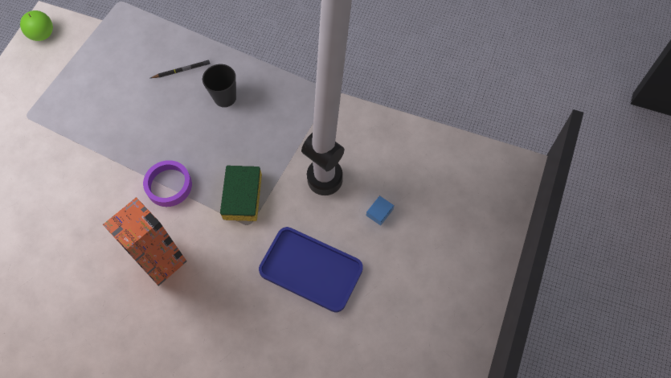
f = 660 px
(1) Is the block at (380, 210) at less than 3 m from the camera?
Solution: Yes
(2) Is the pencil at (182, 69) at less than 2.9 m from the camera?
Solution: Yes
(3) Is the box at (145, 240) at less than 0.46 m from the camera?
Solution: No
(4) Is the sponge at (241, 193) at less than 0.59 m from the camera?
Solution: No
(5) Is the spot at (578, 297) at less than 1 m from the camera?
Solution: No
